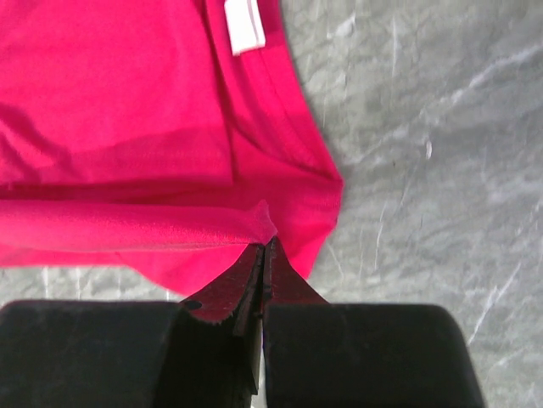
Q: Report the point-to-point distance between pixel 425,392 and pixel 330,201. (in inches) Digits only.
A: 7.2
Q: Quick one: depth of pixel 330,201 (inches)? Digits only.
A: 8.2
Q: Of pixel 409,36 and pixel 288,338, which sits deeper in the scene?
A: pixel 409,36
Q: How far back from the lens is pixel 425,392 (inches)? Digits only.
A: 1.1
Q: What depth does the camera see pixel 198,12 at (inches)? Digits only.
A: 7.1
Q: Pixel 222,128 or pixel 53,253: which one is nearer the camera?
A: pixel 222,128
